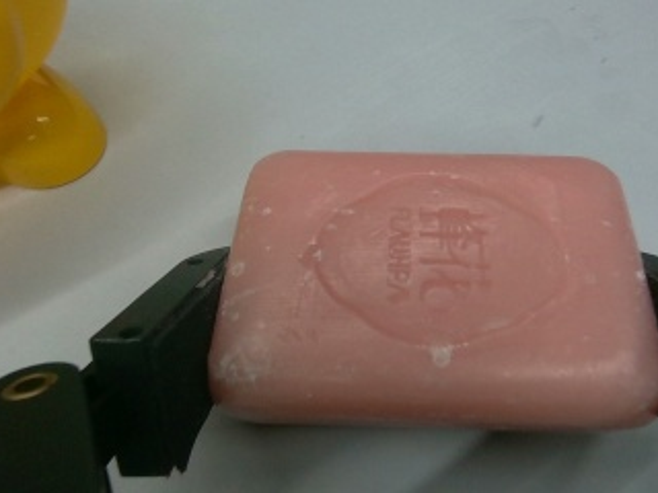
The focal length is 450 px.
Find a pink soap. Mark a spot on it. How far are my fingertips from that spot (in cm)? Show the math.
Where the fingertips would meet: pixel (418, 272), depth ≈ 11.2 cm
Pink soap: pixel (436, 300), depth ≈ 7.0 cm
Forward = object depth − fingertip depth = 7.0 − 11.2 = -4.2 cm
Right of the fingertips ≈ -0.1 cm
Down from the fingertips ≈ 0.2 cm
Straight-line distance = √(forward² + right² + down²) = √((-4.2)² + (-0.1)² + 0.2²) = 4.2 cm
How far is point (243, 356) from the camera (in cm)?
6.7
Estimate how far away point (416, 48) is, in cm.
14.5
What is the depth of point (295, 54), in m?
0.144
